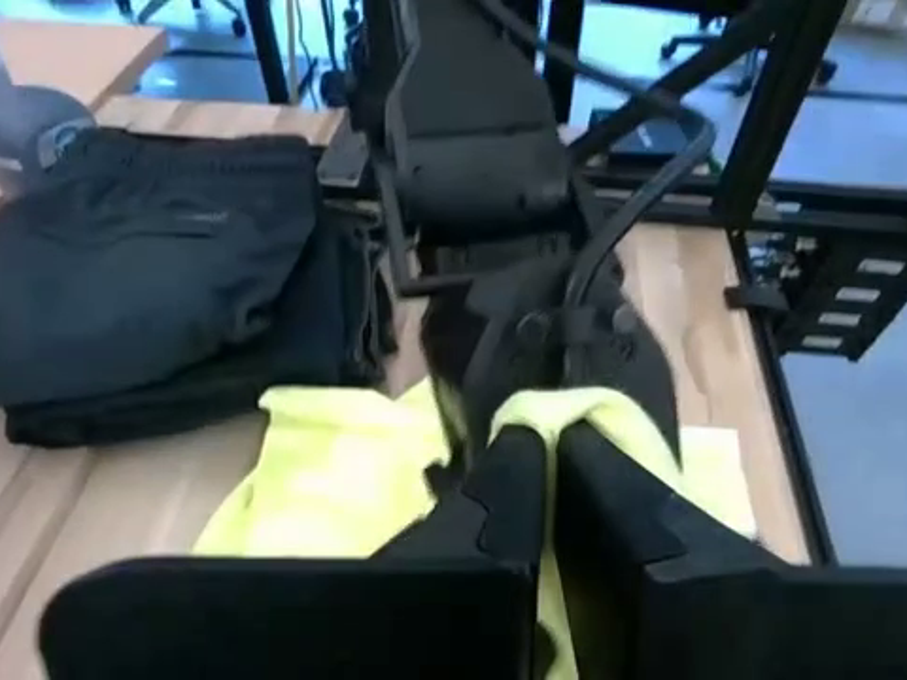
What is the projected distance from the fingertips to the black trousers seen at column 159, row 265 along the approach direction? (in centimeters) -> approximately 33.1 cm
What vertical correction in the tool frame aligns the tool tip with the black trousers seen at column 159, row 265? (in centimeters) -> 3.8 cm down
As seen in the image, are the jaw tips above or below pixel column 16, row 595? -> above
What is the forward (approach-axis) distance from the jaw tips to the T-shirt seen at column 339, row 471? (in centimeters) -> approximately 27.3 cm
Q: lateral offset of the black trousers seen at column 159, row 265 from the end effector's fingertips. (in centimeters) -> 24.4 cm left
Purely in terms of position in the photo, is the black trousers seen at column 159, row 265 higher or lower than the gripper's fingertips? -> higher
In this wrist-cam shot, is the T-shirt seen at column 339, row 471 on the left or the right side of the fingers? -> left
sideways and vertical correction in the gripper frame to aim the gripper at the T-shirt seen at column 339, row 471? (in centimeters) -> 11.3 cm left / 17.1 cm down
